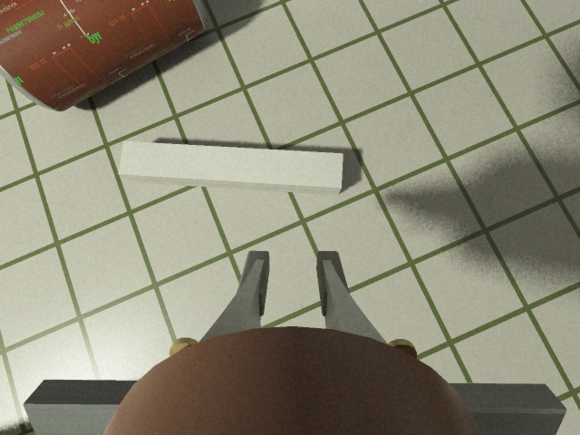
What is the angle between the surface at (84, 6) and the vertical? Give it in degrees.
56
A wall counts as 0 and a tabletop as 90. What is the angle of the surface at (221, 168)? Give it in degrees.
90
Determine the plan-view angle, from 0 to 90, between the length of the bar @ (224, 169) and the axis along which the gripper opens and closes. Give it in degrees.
4
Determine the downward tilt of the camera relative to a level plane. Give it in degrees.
81
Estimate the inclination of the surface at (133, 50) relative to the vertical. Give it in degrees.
3
